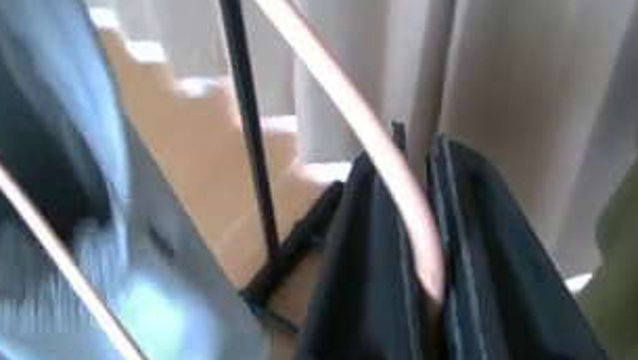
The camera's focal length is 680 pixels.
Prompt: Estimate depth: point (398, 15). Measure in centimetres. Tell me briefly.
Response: By my estimate, point (398, 15) is 85.0 centimeters from the camera.

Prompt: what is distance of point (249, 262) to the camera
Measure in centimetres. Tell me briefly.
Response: The distance from the camera to point (249, 262) is 117.0 centimeters.

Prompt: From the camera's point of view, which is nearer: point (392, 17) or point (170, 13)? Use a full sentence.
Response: Of point (392, 17) and point (170, 13), nearest the camera position is point (392, 17).

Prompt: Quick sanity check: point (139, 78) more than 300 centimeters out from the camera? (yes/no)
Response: No.

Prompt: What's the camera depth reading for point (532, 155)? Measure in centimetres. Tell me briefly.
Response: By my estimate, point (532, 155) is 94.4 centimeters from the camera.

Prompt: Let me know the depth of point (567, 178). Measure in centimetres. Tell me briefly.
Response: The camera is separated from point (567, 178) by 94.3 centimeters.

